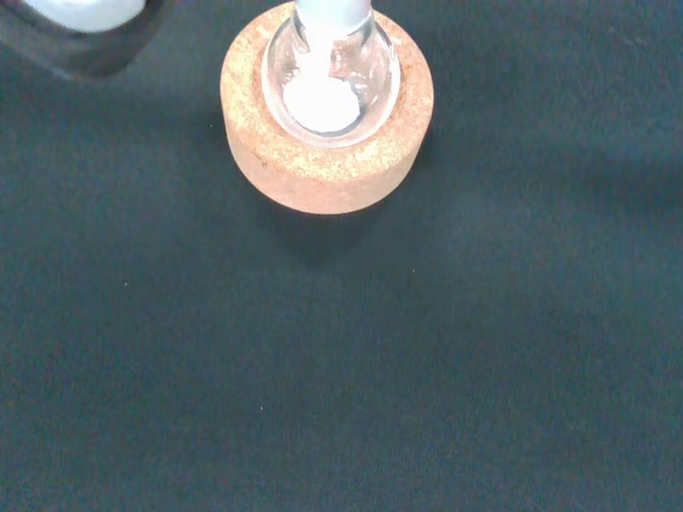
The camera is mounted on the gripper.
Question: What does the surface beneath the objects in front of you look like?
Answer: It is a dark, nearly black surface that looks flat.

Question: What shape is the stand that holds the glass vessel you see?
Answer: The stand is round, like a thick ring.

Question: Next: the flask located at (330, 66) or pixel (146, 108), which is closer to the camera?
Answer: The flask located at (330, 66).

Question: how far is pixel (256, 479) from the flask located at (330, 66) in real life
Answer: 14.2 cm.

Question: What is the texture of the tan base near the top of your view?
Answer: It has a speckled, grainy texture like cork.

